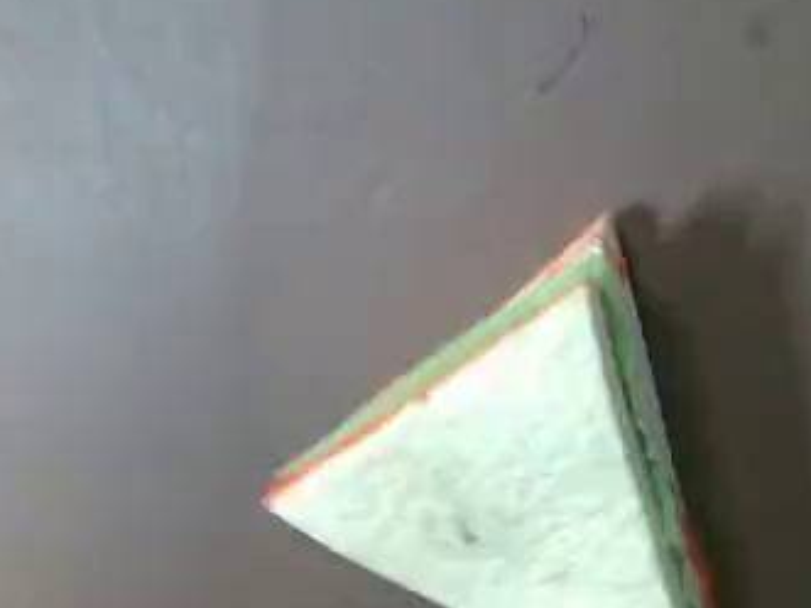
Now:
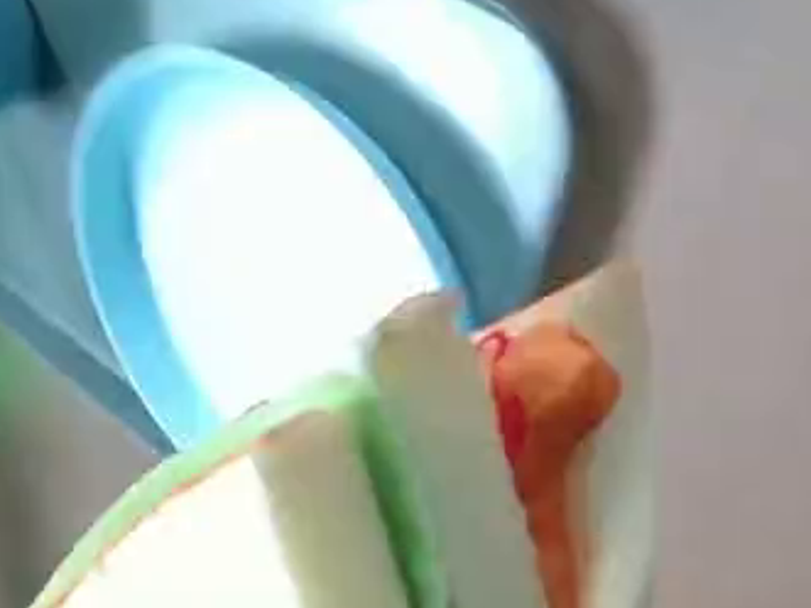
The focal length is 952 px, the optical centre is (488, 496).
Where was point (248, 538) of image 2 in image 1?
moved
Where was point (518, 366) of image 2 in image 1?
moved
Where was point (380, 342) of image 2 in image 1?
moved
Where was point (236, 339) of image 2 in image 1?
out of view
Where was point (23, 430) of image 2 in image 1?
out of view
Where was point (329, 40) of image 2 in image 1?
out of view
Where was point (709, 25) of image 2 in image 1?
out of view
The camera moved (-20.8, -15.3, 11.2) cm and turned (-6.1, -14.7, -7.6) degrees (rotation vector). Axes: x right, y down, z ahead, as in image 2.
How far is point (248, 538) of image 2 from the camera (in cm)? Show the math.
In image 1: it moved, so can't triangulate
Depth by eye ~ 9.2 cm
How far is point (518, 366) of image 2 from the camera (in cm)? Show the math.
In image 1: it moved, so can't triangulate
Depth by eye ~ 10.5 cm
